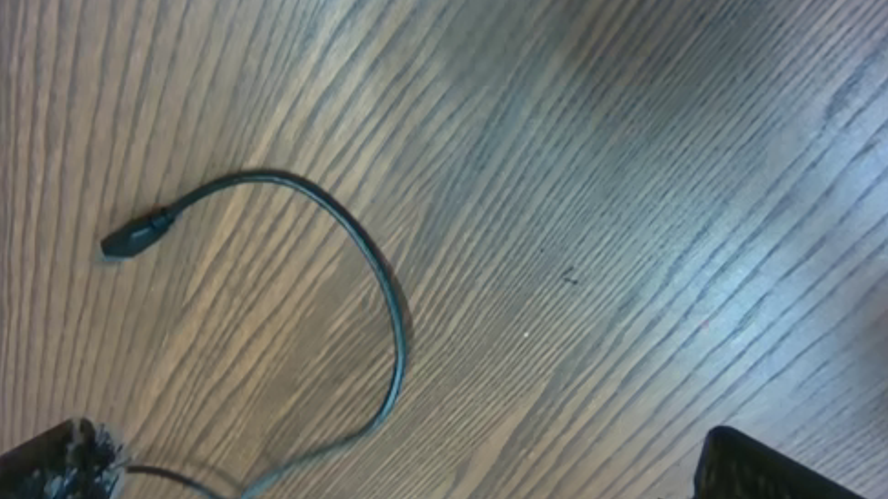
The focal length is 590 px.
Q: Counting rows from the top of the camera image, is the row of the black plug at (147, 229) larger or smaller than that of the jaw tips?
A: smaller
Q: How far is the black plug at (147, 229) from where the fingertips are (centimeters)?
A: approx 22.3 cm
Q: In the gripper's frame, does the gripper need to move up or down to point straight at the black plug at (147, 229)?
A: down
